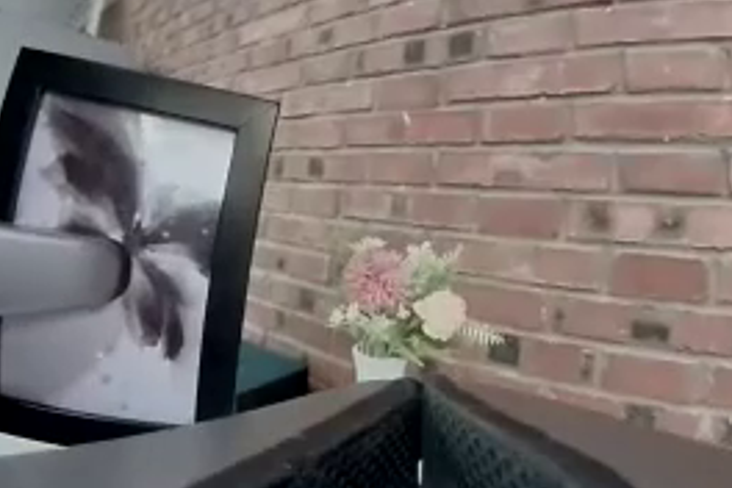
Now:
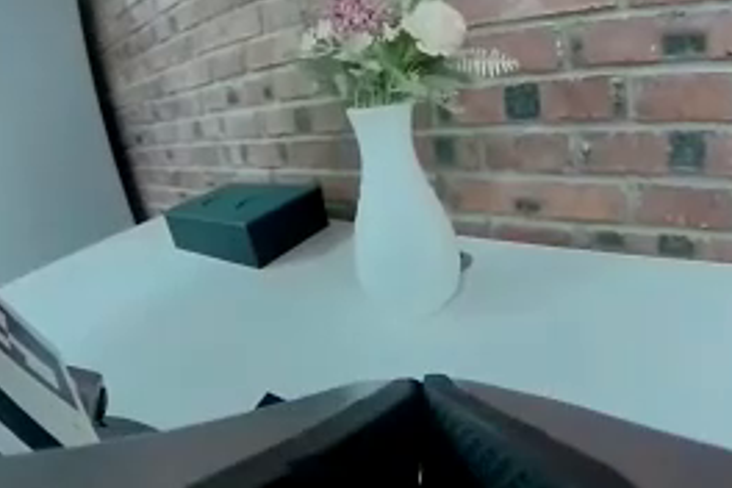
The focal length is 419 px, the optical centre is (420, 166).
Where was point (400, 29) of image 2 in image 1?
[412, 310]
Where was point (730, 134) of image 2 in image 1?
[678, 413]
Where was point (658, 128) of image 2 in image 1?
[617, 398]
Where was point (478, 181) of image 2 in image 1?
hidden
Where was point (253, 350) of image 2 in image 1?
out of view
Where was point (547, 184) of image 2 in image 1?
hidden
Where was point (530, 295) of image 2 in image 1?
out of view
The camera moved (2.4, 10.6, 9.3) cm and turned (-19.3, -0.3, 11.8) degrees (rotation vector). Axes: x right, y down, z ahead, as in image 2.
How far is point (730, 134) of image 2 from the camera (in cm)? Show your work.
Match in image 1: (678, 413)
Lens distortion: too large to triangulate
Estimated depth ≈ 37.5 cm
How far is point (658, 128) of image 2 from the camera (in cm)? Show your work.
Match in image 1: (617, 398)
Lens distortion: too large to triangulate
Estimated depth ≈ 41.3 cm
